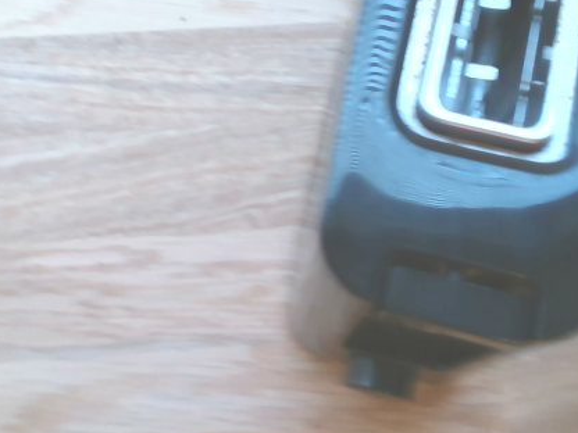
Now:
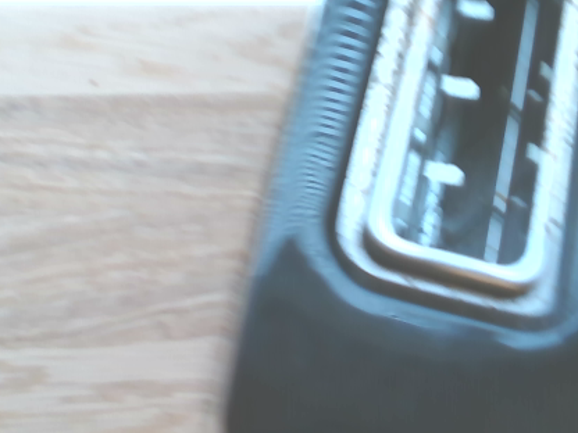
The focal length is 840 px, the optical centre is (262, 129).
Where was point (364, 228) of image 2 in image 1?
[417, 103]
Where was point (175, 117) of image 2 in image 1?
[253, 45]
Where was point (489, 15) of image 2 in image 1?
out of view
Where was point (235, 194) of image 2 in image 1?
[307, 109]
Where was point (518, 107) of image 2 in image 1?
[539, 9]
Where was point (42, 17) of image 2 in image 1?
out of view
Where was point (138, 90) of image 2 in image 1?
[220, 24]
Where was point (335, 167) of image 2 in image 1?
[393, 61]
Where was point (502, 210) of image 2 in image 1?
[526, 91]
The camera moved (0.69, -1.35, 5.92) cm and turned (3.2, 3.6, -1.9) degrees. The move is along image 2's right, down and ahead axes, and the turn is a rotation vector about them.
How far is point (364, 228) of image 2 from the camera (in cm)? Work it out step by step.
In image 1: (417, 103)
Lens distortion: small
With the camera's turn undone = (417, 103) rotated by (-3.2, -3.6, 1.9) degrees = (363, 154)
Shift in y = 154 - 228 = -74 px
Pixels from centre = 154 - 129 = 25 px
Depth = (focal length * move down - pixels from centre * move ahead) / shift = (840 * (-1.35) - 25 * 5.92) / (-74) = (-1134 - 148) / (-74) = -1282 / (-74) = 17.3 cm
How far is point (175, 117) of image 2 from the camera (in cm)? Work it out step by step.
In image 1: (253, 45)
Lens distortion: small
With the camera's turn undone = (253, 45) rotated by (-3.2, -3.6, 1.9) degrees = (202, 91)
Shift in x = 202 - 175 = 27 px
Pixels from centre = 202 - 262 = -60 px
Depth = (focal length * move right - pixels from centre * move ahead) / shift = (840 * 0.69 - (-60) * 5.92) / 27 = (579.6 - (-355.2)) / 27 = 934.8 / 27 = 34.6 cm
